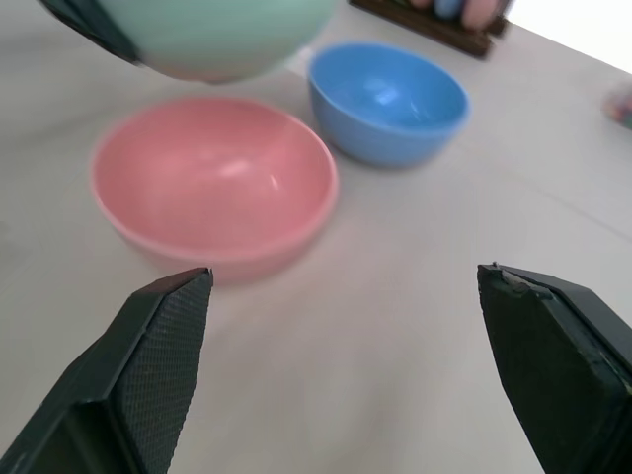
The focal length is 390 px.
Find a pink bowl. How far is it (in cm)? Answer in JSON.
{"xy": [222, 185], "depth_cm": 27.6}
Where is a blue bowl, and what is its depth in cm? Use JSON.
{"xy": [387, 106], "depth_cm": 35.9}
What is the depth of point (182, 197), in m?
0.259
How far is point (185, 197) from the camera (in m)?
0.260
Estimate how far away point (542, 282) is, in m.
0.077
